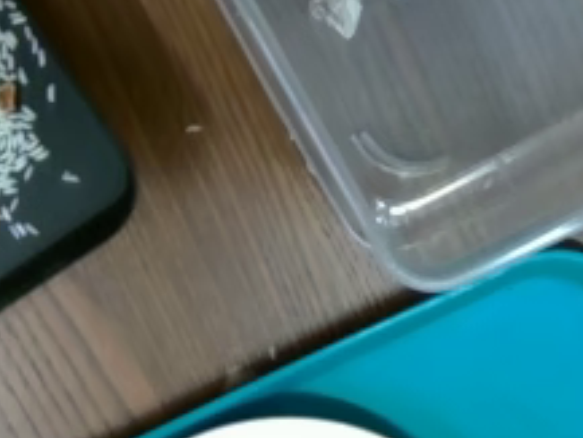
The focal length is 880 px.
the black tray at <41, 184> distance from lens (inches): 14.3
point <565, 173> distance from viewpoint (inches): 14.3
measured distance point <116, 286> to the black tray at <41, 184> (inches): 2.0
